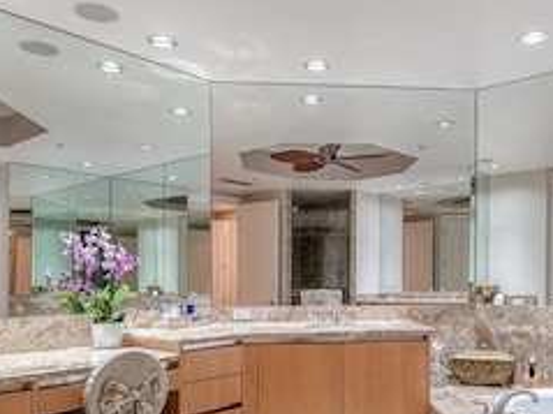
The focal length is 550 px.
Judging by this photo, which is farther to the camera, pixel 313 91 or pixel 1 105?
pixel 313 91

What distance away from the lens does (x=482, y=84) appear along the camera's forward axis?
12.3ft

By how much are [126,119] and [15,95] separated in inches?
24.8

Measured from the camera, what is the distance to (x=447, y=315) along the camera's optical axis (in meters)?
3.61

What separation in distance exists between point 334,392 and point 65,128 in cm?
214

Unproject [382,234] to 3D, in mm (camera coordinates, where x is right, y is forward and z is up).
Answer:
(784, 3846, -210)

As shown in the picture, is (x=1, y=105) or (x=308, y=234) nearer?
(x=1, y=105)

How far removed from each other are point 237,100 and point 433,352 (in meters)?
2.18

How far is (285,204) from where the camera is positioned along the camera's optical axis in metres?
3.86

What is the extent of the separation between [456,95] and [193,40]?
1.85 m

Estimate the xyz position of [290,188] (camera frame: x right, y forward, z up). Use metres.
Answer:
(0.13, 3.88, 0.11)

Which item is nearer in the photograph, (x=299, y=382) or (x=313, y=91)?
(x=299, y=382)

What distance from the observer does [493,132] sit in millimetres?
3766

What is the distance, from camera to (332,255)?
3.83 m

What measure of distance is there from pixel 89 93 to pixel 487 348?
296 cm

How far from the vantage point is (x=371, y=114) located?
3.91 metres

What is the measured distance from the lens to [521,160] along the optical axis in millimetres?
3653

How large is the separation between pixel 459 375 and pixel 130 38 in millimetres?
2816

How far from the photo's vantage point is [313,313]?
379 cm

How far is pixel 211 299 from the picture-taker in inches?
148

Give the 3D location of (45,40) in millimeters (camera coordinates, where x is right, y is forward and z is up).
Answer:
(-1164, 3146, 841)
